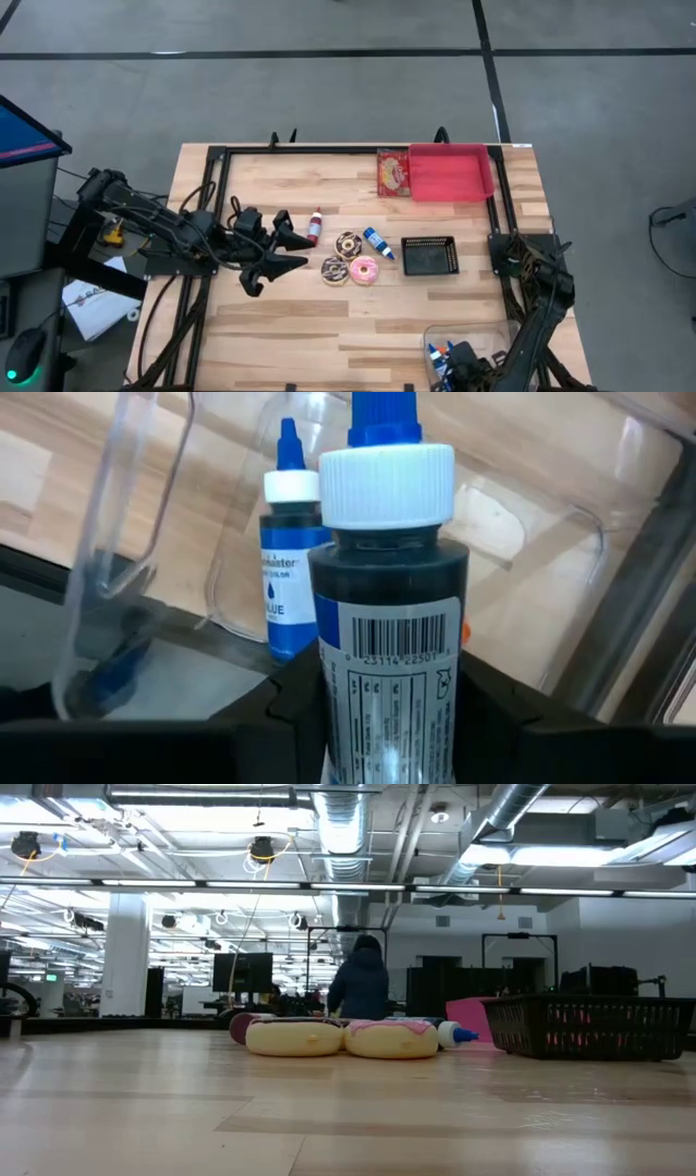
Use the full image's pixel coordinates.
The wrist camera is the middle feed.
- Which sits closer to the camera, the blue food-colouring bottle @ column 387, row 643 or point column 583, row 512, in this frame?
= blue food-colouring bottle @ column 387, row 643
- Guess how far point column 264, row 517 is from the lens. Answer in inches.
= 6.5
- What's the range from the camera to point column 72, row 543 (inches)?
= 7.4
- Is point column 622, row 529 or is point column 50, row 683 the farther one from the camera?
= point column 622, row 529
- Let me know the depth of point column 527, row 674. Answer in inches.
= 9.6
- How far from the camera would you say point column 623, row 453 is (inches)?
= 8.8
